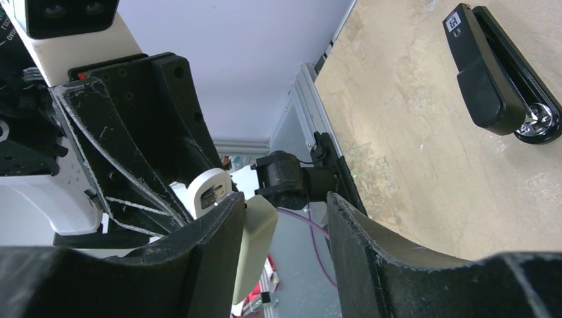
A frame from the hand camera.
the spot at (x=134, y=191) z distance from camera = 0.19 metres
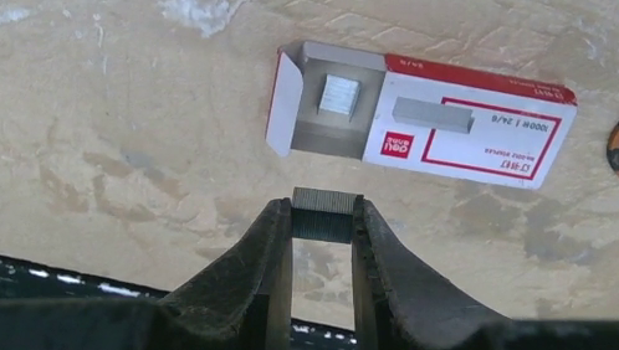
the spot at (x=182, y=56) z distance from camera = 0.19 metres
